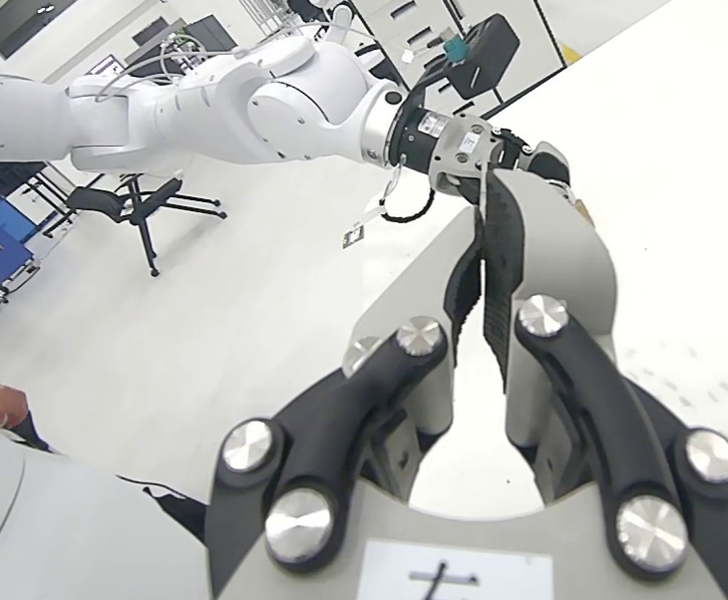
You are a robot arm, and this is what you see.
How far from the camera would you say point (301, 128) is (feet)?
Around 1.4 ft
Determine whether point (390, 35) is positioned at a distance of less than 4 ft from the camera. True or false?
False
is the camera less than 36 ft away from point (26, 18)
True or false?
True
camera to point (688, 417) distance pls
(in feet)
Around 0.8 ft
what is distance between point (55, 398) and point (301, 128)
(in feet)
Around 13.0 ft
How much is the distance from point (688, 417) to point (26, 18) (feet)?
Around 26.9 ft
Compute the depth of point (58, 433) in camera coordinates. (in feet)
Around 10.8 ft
